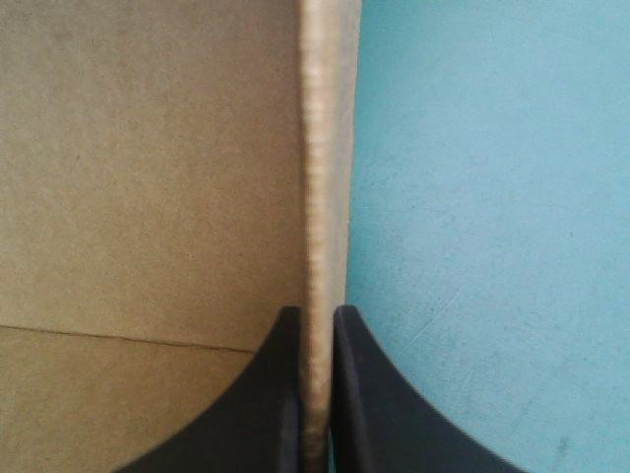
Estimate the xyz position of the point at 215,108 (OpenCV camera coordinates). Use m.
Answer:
(-0.035, -0.037, 0.173)

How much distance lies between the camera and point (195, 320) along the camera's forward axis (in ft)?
0.642

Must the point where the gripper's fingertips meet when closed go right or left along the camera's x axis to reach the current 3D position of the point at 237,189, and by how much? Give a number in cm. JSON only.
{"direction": "left", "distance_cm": 3.0}

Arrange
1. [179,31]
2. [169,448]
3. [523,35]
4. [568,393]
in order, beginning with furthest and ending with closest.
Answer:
1. [523,35]
2. [568,393]
3. [179,31]
4. [169,448]

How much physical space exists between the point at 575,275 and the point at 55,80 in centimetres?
34.6

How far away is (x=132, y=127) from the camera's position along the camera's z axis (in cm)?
17.8

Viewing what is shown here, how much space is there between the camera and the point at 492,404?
0.338 meters

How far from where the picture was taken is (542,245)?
0.362 meters

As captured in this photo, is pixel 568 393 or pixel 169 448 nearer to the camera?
pixel 169 448

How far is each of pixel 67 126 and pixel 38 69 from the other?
0.071 ft

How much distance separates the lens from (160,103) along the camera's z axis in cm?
17.4

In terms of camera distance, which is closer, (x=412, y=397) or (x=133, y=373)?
(x=412, y=397)

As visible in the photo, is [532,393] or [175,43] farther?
[532,393]

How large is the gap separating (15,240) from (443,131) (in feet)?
1.007

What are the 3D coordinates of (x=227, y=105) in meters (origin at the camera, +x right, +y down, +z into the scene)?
(-0.030, -0.038, 0.172)

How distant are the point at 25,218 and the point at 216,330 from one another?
0.286ft

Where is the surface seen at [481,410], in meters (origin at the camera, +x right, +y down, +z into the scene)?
(0.116, 0.135, 0.338)

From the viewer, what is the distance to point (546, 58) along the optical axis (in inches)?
15.71

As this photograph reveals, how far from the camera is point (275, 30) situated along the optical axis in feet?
0.535

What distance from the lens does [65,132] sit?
18.1 centimetres

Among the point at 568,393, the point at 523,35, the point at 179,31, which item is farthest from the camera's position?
the point at 523,35

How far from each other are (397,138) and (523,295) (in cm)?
15.2

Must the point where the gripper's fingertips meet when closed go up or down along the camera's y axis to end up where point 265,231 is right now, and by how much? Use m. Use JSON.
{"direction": "up", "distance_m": 0.026}

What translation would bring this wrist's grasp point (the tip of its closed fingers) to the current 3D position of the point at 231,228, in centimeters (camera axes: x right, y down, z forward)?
(-3.2, -2.7, 6.2)

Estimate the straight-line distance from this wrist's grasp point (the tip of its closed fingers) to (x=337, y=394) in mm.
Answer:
29

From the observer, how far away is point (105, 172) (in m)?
0.184

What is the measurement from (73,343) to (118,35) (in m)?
0.121
